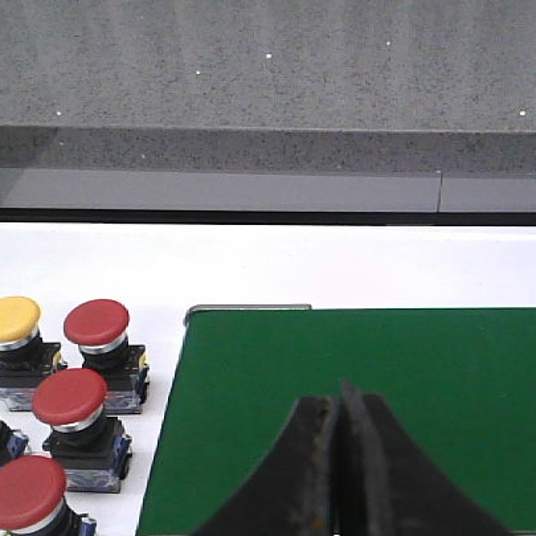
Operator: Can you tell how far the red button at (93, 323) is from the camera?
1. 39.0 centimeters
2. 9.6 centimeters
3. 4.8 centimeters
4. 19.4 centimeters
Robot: 1
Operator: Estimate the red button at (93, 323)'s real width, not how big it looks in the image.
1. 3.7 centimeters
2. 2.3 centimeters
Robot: 1
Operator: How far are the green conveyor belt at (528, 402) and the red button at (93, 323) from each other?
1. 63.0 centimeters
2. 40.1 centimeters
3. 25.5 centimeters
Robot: 3
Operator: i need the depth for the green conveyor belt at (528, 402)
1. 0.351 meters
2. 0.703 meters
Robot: 1
